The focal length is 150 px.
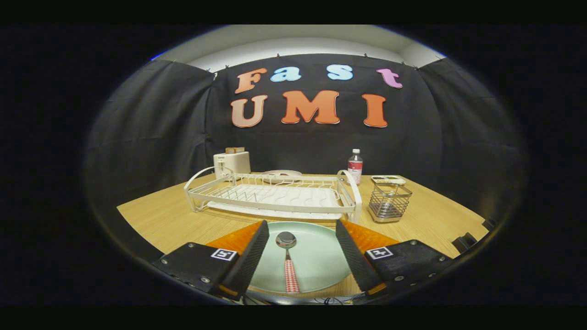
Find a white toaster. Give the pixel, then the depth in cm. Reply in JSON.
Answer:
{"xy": [231, 162], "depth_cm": 64.8}

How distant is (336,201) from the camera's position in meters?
0.450

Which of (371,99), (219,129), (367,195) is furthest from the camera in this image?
(219,129)

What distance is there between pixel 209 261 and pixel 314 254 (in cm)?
19.9

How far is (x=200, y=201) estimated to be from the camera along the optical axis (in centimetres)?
40.2

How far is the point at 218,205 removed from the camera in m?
0.391

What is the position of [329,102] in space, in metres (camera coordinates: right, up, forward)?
(0.196, 0.457, 0.774)

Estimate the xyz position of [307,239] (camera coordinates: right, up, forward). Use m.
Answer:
(0.020, -0.148, 0.257)

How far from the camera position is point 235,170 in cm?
66.6

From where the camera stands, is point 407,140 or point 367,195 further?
point 407,140

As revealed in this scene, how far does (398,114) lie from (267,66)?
0.945 metres

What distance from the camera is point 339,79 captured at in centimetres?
72.6

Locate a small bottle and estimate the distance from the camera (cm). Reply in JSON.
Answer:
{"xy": [355, 166], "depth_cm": 58.8}

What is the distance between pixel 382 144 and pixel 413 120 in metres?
0.320

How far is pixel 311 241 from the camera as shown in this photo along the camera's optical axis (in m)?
0.251

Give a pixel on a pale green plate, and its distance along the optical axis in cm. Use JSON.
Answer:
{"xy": [316, 257], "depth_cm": 20.6}

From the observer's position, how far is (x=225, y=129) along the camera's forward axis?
90.6 cm

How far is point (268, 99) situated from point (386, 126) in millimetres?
750

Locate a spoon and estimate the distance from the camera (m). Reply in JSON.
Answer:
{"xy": [288, 261], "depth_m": 0.185}

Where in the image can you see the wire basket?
(389, 204)

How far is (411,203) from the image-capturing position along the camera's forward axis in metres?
0.391

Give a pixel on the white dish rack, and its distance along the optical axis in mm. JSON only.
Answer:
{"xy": [274, 195], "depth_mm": 516}

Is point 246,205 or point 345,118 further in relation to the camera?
point 345,118
